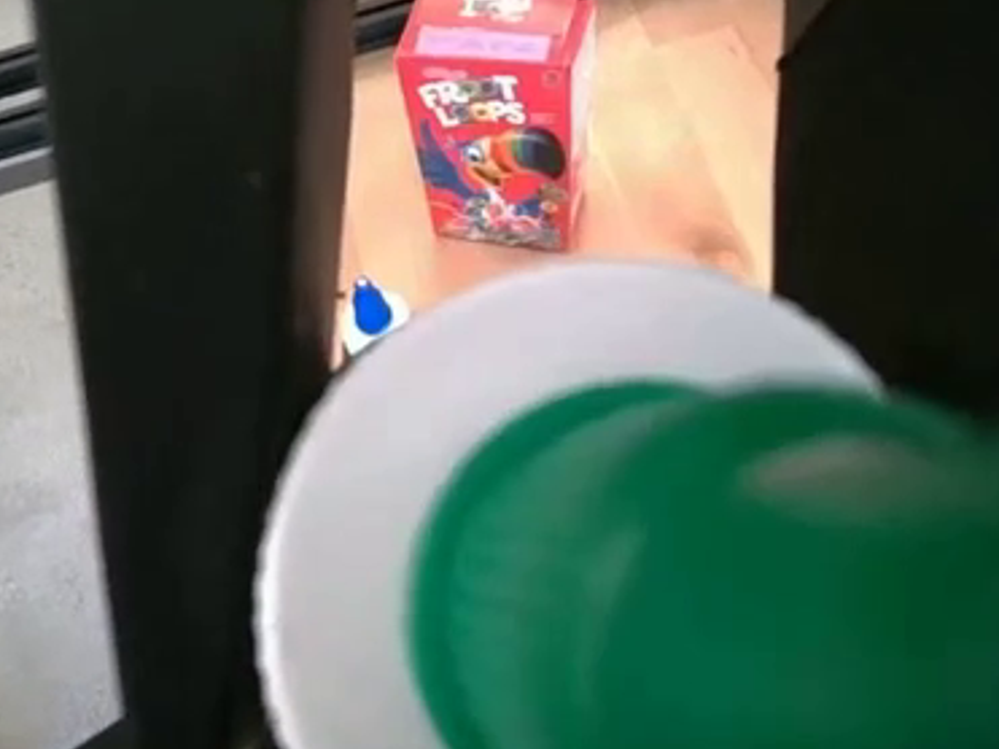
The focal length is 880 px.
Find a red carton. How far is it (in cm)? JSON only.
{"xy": [499, 44], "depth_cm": 34.9}
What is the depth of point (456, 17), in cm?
36.1
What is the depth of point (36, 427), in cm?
150.5
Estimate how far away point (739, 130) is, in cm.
46.5
